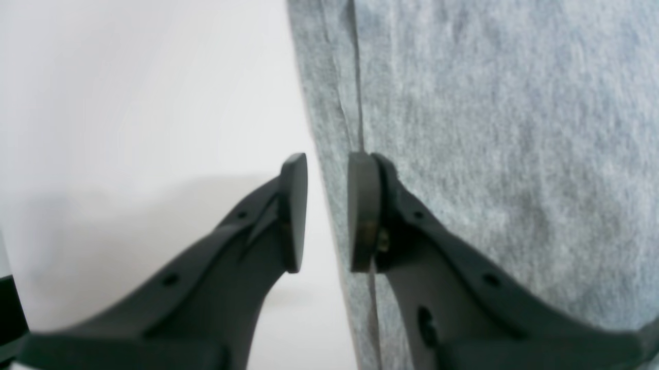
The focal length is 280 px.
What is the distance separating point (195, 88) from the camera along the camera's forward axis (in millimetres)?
188

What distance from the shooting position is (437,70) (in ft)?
0.494

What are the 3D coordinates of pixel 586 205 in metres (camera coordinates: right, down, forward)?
(0.126, 0.009, 0.139)

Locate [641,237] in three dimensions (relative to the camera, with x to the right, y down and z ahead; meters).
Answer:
(0.152, 0.024, 0.135)

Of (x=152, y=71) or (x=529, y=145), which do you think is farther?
(x=152, y=71)

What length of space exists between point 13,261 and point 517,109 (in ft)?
1.395

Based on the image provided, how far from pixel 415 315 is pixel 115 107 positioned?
0.245 m

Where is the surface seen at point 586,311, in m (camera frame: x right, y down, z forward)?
(0.131, 0.064, 0.144)

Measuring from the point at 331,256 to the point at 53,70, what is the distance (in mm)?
264

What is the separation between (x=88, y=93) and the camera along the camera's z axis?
8.31 inches

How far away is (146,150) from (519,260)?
252mm

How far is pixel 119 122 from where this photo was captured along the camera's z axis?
0.207 meters

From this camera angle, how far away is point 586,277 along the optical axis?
0.142 meters

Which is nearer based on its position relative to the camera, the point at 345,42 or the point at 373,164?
the point at 373,164

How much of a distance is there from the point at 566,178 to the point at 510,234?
3.8cm

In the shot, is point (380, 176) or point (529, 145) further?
point (529, 145)

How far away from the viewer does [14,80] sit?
9.06 inches

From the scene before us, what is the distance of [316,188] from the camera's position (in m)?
0.174

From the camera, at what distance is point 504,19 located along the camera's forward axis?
138mm

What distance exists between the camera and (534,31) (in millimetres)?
136

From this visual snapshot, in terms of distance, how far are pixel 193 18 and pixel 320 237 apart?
0.166 metres

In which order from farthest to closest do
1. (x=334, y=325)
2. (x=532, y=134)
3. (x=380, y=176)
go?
1. (x=334, y=325)
2. (x=532, y=134)
3. (x=380, y=176)

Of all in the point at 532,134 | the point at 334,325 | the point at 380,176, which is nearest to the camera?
the point at 380,176
